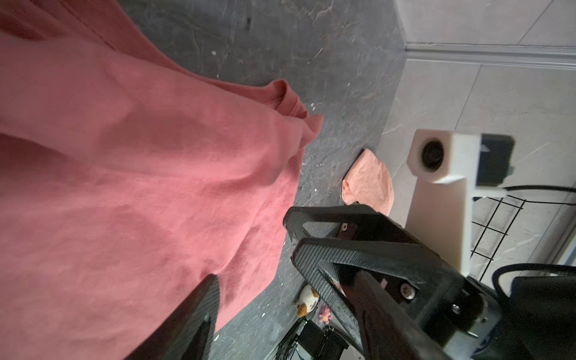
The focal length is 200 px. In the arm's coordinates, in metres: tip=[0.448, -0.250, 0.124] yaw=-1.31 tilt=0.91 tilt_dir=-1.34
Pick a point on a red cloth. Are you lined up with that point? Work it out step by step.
Red cloth: pixel (151, 159)
Going straight down, the gripper lands at: (194, 216)
Error right in the picture ≈ -0.020 m
Error up in the picture ≈ 0.051 m
Picture right, in the arm's axes = (cos(yaw), sin(yaw)) = (cos(-1.31), sin(-1.31)) = (0.258, -0.966)
Picture up, in the arm's axes = (-sin(yaw), cos(yaw)) = (0.966, 0.258)
Move = error right · picture right + error up · picture up = -0.020 · (0.258, -0.966) + 0.051 · (0.966, 0.258) = (0.044, 0.032) m
Goal = tip + move = (0.448, -0.250) + (0.044, 0.032) = (0.492, -0.218) m
Distance to move = √(0.044² + 0.032²) = 0.054 m
Lined up (within 0.02 m)? 0.054 ≥ 0.02, so no
